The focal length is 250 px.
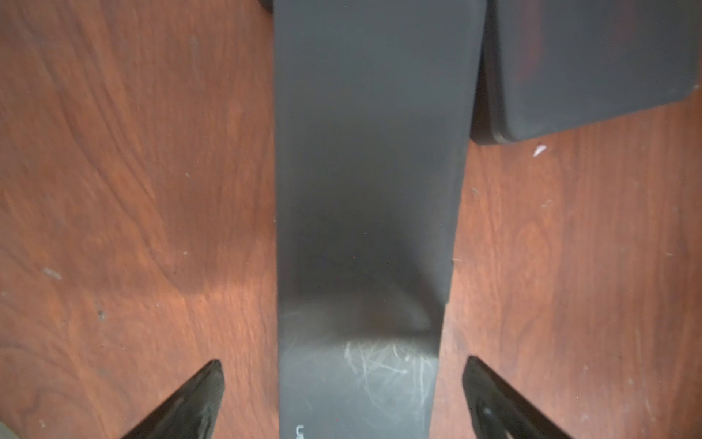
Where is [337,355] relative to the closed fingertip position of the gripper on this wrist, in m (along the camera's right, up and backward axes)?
(-0.003, 0.002, -0.002)

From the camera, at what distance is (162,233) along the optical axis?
0.12 m

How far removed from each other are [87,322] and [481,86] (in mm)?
210

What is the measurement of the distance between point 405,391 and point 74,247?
16.4cm

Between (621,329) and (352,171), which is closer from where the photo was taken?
(352,171)

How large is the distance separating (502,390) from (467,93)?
89mm

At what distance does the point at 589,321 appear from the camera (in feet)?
0.45

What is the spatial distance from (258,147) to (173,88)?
0.04 m

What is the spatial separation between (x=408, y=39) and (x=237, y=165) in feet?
0.27

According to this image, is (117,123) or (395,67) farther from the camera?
(117,123)

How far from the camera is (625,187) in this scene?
122 millimetres

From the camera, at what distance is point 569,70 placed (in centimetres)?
8.9

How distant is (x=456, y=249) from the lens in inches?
4.88

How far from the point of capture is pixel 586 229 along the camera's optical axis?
0.13m

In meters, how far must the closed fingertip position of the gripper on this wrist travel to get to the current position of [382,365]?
0.01

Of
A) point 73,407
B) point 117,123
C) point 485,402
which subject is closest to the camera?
point 485,402

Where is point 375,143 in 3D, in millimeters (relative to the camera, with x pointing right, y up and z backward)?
(10, 27, -86)

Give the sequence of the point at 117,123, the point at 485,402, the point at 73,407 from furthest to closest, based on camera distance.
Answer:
1. the point at 73,407
2. the point at 117,123
3. the point at 485,402

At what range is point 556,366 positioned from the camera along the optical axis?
0.14m

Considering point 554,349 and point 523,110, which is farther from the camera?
point 554,349

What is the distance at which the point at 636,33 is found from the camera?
0.288ft

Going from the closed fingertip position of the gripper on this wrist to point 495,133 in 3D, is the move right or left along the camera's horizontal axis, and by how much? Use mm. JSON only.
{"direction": "right", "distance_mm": 57}

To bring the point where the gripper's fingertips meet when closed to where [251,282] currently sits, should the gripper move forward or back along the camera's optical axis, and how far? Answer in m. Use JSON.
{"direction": "forward", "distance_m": 0.028}

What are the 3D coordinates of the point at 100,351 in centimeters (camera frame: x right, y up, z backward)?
(-12.9, -6.2, -12.9)

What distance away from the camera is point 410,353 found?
3.87 inches

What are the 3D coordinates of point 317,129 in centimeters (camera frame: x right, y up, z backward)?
(-1.0, 3.1, -8.5)
